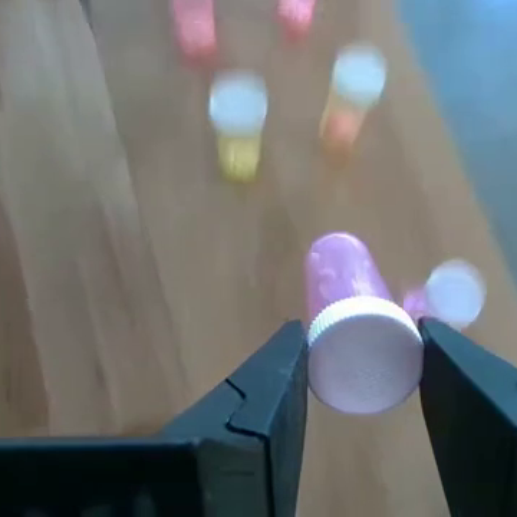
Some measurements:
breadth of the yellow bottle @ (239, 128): 23 millimetres
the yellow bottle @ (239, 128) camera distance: 214 millimetres
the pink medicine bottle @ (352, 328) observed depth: 95 millimetres
